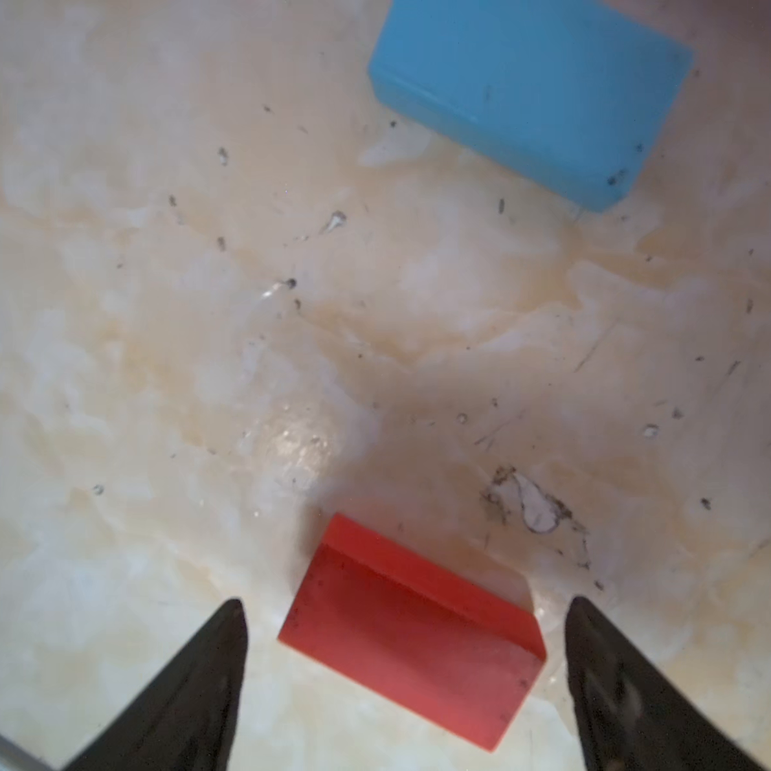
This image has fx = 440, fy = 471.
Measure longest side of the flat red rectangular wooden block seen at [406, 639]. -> 6.0cm
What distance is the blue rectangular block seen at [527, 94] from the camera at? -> 8.5cm
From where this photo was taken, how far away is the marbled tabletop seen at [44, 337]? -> 11.8cm
